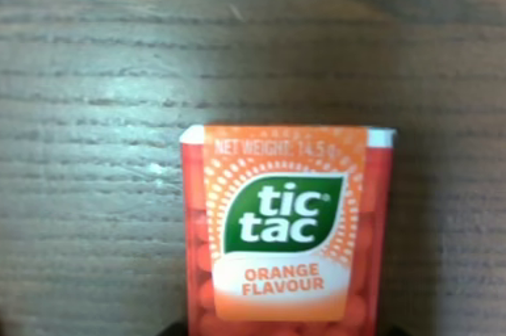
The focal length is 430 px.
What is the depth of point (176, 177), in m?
0.090
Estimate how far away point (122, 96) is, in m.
0.086
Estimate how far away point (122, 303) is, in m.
0.094
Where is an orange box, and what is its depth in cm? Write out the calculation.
Location: (285, 183)
Opposite edges: (187, 278), (379, 278)
Size in pixels = 379 - 187 = 192 px
True size ≈ 3.6 cm
Distance from the camera = focal length * true size / size in pixels = 430 * 3.6 / 192 = 8.1 cm
